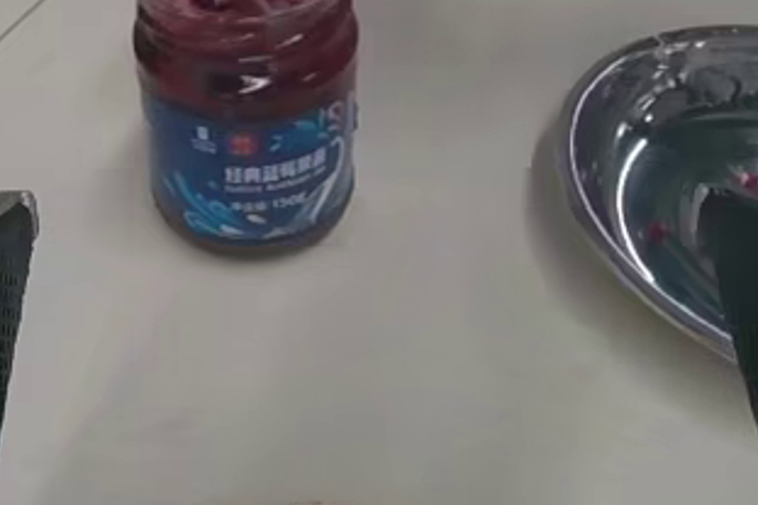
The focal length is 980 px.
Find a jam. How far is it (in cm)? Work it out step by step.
Pixel: (244, 50)
Endpoints: (142, 81), (352, 81)
Span in the image = 352 - 142 = 210 px
True span ≈ 5.1 cm
Distance = focal length · true span / span in the image = 980 · 5.1 / 210 = 23.8 cm
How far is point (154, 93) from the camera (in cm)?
23.7
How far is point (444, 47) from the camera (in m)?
0.341
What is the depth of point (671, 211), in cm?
27.3
